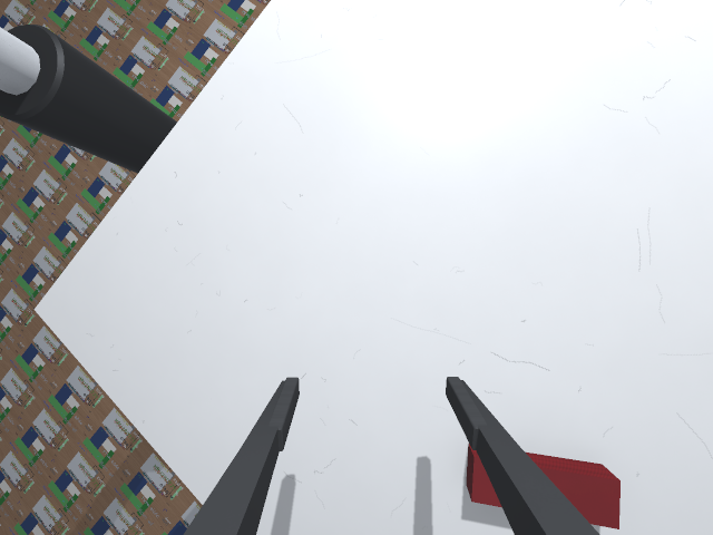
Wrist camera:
Q1. how do i move the hand so it points straight at the block near (569, 477), left/right and up/down
(A) right by 12 centimeters, then up by 7 centimeters
(B) right by 12 centimeters, then down by 7 centimeters
(C) left by 12 centimeters, then up by 7 centimeters
(D) left by 12 centimeters, then down by 7 centimeters
A1. B

Q2. Which direction, up or down in its own view, must the hand go to point right at the spot at (199, 136)?
(A) down
(B) up
A2. B

Q3. Please give the horizontal and the vertical move that line up the jaws with the spot at (675, 21).
(A) right by 21 centimeters, then up by 22 centimeters
(B) right by 21 centimeters, then down by 22 centimeters
(C) left by 21 centimeters, then up by 22 centimeters
(D) left by 21 centimeters, then down by 22 centimeters
A3. A

Q4. Does the end effector need a leftward or rightward shift to align with the spot at (667, 347)?
(A) right
(B) left
A4. A

Q5. Is the spot at (675, 21) beyond where the jaws end up after a 6 centimeters advance along their pointing direction?
(A) Yes
(B) No
A5. A

